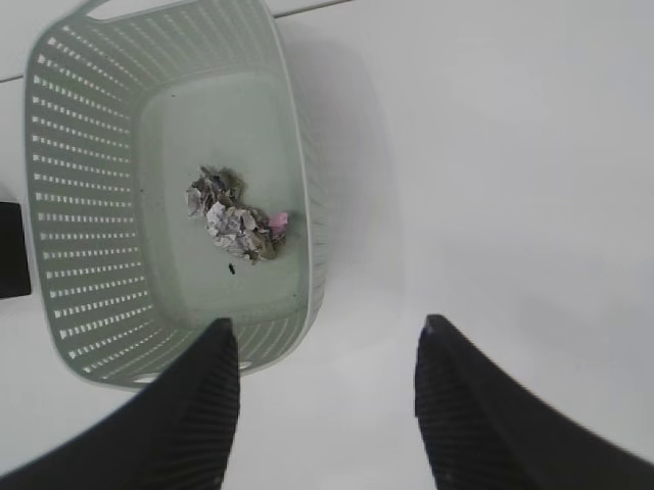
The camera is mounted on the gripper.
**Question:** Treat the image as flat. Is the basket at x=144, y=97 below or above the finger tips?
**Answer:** above

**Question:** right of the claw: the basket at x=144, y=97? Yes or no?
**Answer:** no

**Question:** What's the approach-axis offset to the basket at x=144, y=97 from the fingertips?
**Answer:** around 0.274 meters

